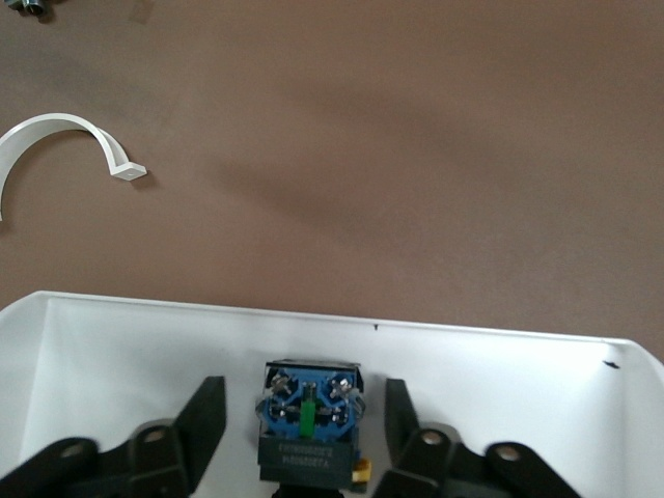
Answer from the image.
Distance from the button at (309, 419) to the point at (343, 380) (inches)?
0.7 inches
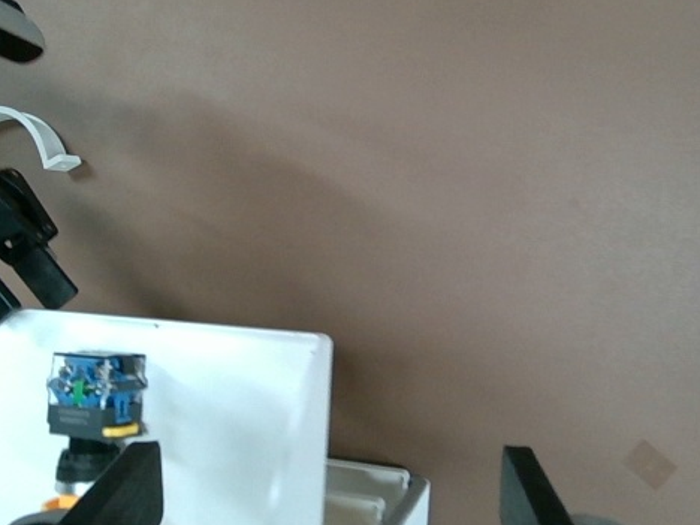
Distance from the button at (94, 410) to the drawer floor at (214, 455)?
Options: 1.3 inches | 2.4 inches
2.4 inches
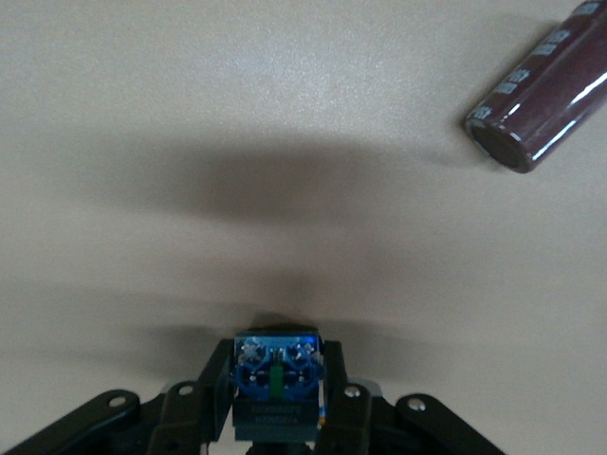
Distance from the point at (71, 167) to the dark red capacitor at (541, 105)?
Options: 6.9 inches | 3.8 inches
6.9 inches
